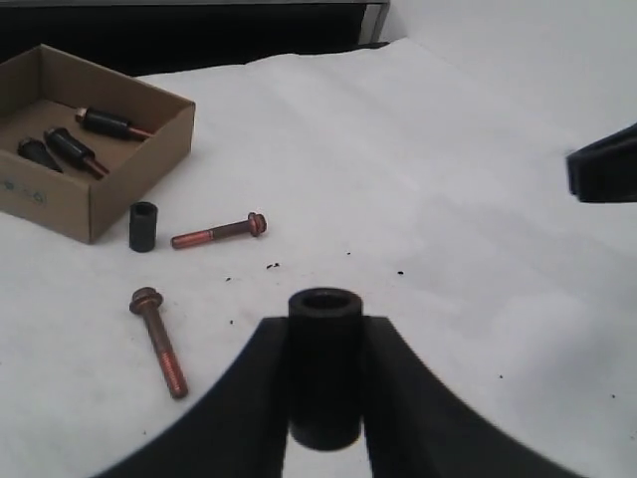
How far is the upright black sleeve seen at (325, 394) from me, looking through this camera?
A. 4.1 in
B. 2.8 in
A.
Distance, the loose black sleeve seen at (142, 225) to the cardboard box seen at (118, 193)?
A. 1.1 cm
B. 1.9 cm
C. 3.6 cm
C.
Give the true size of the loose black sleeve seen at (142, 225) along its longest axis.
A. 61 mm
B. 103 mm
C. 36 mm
C.
